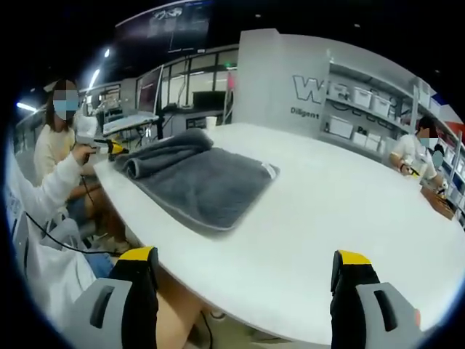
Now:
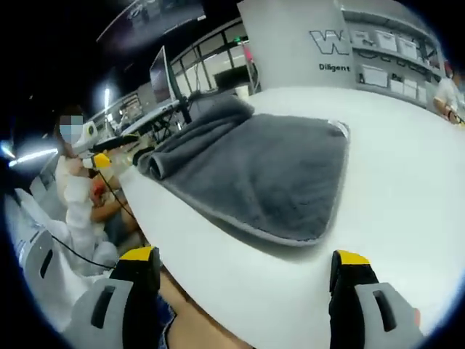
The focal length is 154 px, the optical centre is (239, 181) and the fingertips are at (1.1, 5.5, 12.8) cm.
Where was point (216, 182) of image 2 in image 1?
[173, 189]
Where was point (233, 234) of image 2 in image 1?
[178, 219]
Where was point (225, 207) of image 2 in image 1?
[176, 204]
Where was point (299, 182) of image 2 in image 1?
[225, 200]
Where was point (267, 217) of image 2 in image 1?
[199, 213]
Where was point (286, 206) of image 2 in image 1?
[212, 211]
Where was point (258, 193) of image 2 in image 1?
[198, 201]
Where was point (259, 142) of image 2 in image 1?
[209, 170]
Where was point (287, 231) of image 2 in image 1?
[209, 222]
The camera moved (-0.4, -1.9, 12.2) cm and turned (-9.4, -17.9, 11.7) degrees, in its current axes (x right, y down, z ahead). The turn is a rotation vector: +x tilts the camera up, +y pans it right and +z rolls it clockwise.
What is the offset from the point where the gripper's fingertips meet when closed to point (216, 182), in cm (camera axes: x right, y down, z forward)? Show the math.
Same point in image 1: (173, 189)
Lens distortion: too large to triangulate
Depth ~ 22.5 cm
Right of the camera = (x - centre x) * depth / focal length = (216 - 239) * 22.5 / 154 = -3.4 cm
Down from the camera = (y - centre y) * depth / focal length = (182 - 181) * 22.5 / 154 = 0.1 cm
From the fingertips = (right, down, depth) - fingertips = (-3.4, 0.1, 22.5) - (1.1, 5.5, 12.8) = (-4.5, -5.4, 9.7) cm
Between the fingers? no
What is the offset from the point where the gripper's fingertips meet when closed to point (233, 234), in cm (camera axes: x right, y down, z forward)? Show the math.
Same point in image 1: (178, 219)
Lens distortion: too large to triangulate
Depth ~ 15.7 cm
Right of the camera ~ -0.6 cm
Down from the camera ~ 5.7 cm
From the fingertips = (right, down, depth) - fingertips = (-0.6, 5.7, 15.7) - (1.1, 5.5, 12.8) = (-1.7, 0.2, 2.9) cm
Between the fingers? no
